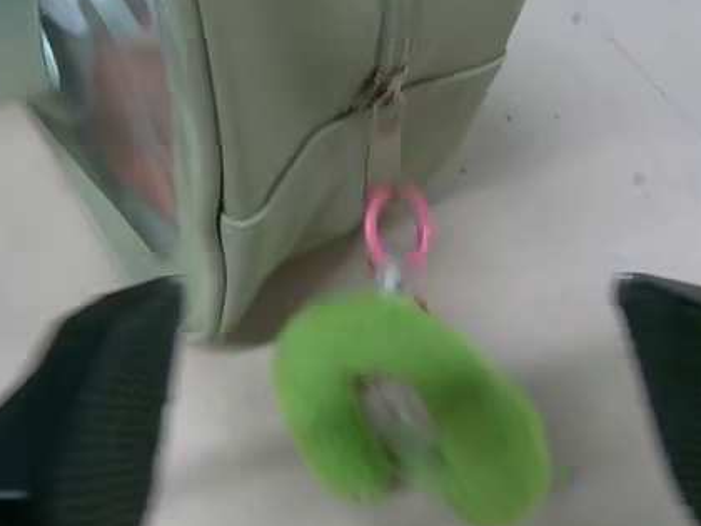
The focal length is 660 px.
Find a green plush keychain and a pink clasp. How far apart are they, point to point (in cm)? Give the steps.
Green plush keychain: at (359, 409), depth ≈ 15.3 cm
Pink clasp: at (383, 196), depth ≈ 18.6 cm
Offset in the image plane ≈ 5.1 cm
Depth offset = 18.6 − 15.3 = 3.3 cm
Total distance = √(offset in the image plane² + depth offset²) = √(5.1² + 3.3²) = 6.1 cm
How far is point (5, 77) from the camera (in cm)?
17.7
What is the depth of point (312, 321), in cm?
15.4
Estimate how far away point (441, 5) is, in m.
0.137
